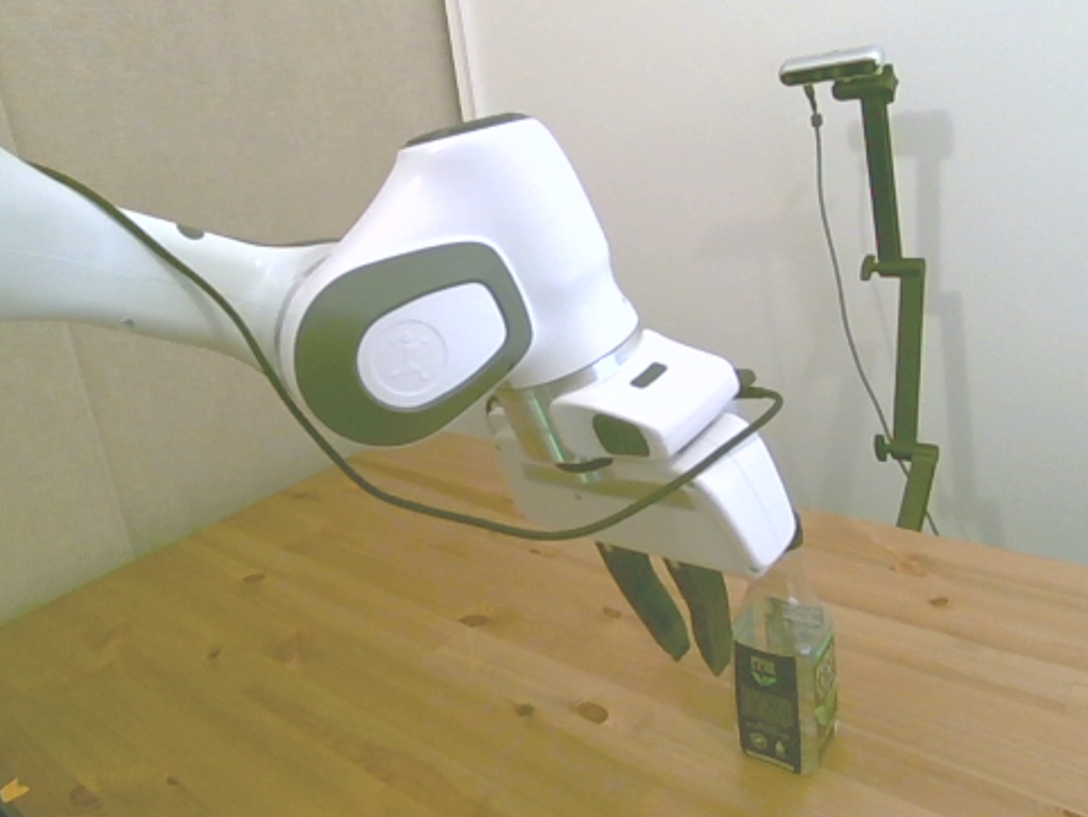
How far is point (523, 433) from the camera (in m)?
0.474
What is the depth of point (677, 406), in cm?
42.0
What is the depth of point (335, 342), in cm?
38.4
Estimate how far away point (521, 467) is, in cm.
55.2
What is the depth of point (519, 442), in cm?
53.7
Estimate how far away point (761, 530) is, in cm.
42.8
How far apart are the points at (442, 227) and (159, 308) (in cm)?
16.3
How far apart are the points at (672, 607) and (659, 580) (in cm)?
2.2
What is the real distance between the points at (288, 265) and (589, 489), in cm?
20.8
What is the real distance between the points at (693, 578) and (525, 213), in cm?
22.2
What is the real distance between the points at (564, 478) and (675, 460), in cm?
11.7
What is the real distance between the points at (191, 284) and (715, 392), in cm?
27.5
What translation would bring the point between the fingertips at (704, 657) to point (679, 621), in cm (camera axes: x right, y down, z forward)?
-1.3, -1.8, 1.2
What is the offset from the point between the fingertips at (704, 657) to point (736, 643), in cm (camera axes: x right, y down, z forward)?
1.4, -1.6, -2.3
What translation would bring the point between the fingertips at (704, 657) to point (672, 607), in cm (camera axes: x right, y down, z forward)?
-1.8, -2.8, 0.8
